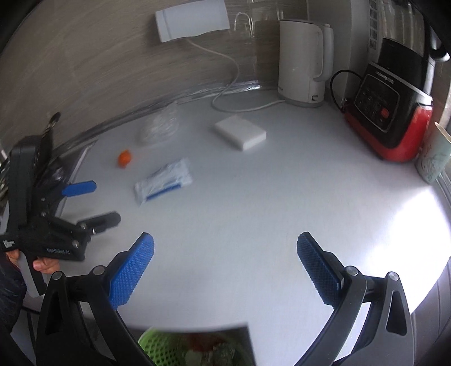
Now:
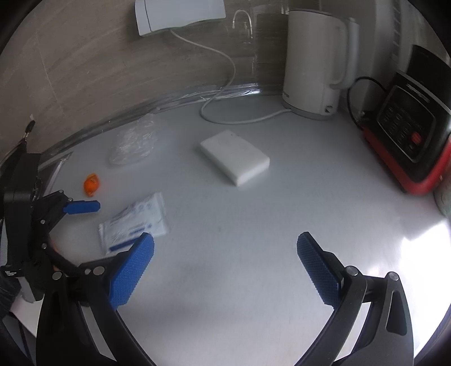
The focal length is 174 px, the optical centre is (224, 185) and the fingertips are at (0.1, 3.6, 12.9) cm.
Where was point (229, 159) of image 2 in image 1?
[236, 133]
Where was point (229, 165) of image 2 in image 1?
[237, 137]
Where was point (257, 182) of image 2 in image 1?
[258, 148]
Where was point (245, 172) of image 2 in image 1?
[248, 141]
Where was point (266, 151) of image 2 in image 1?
[265, 128]
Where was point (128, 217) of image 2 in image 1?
[162, 174]
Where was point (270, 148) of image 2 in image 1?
[268, 128]
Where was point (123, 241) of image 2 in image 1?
[158, 191]
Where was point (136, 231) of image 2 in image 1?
[170, 182]
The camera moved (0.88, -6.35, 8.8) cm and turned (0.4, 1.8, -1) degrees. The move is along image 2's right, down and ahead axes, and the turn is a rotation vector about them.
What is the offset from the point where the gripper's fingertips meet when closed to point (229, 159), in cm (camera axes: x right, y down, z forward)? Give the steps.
Match in image 1: (236, 133)
Lens distortion: too large to triangulate
Depth ≈ 24.6 cm
Right of the camera = (x - centre x) * depth / focal length = (229 - 224) * 24.6 / 174 = 0.7 cm
Down from the camera = (y - centre y) * depth / focal length = (159 - 185) * 24.6 / 174 = -3.7 cm
Offset = (right, down, depth) - fingertips = (0.7, -3.7, 24.6) - (0.1, 3.6, 12.9) = (0.6, -7.3, 11.7) cm
Between the fingers? no
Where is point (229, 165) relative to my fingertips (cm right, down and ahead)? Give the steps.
Match in image 1: (237, 137)
Lens distortion: too large to triangulate
Depth ≈ 23.8 cm
Right of the camera = (x - centre x) * depth / focal length = (229 - 224) * 23.8 / 174 = 0.7 cm
Down from the camera = (y - centre y) * depth / focal length = (165 - 185) * 23.8 / 174 = -2.7 cm
Offset = (right, down, depth) - fingertips = (0.7, -2.7, 23.8) - (0.1, 3.6, 12.9) = (0.6, -6.3, 10.9) cm
Between the fingers? no
